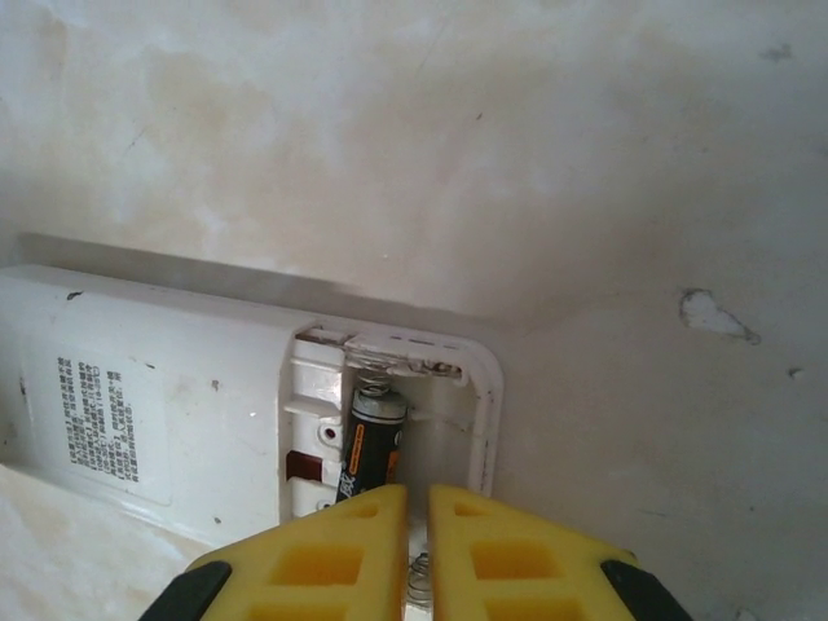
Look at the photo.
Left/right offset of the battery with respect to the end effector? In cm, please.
0.6 left
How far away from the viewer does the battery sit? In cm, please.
8.7
